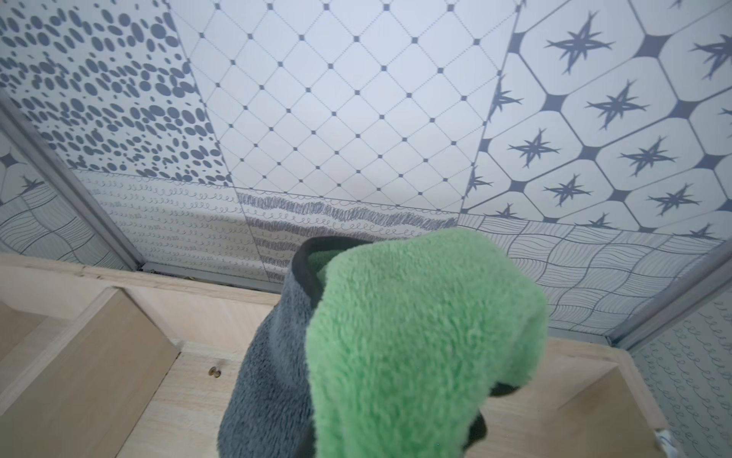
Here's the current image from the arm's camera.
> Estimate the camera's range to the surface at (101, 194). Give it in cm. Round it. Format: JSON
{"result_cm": 59}
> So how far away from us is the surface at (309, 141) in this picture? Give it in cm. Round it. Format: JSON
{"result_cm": 41}
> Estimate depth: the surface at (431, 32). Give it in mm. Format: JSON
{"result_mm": 300}
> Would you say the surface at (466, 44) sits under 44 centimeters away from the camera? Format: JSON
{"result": true}
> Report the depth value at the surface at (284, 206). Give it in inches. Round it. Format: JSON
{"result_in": 20}
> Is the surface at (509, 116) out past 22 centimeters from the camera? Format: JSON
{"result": true}
